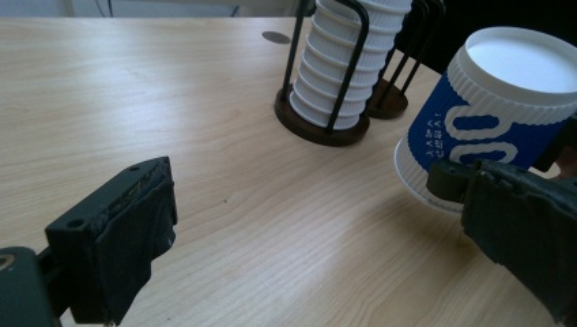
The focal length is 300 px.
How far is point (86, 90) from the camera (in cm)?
27.1
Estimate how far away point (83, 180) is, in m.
0.20
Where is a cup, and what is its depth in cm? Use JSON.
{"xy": [490, 115], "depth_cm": 14.9}
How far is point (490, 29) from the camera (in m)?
0.17
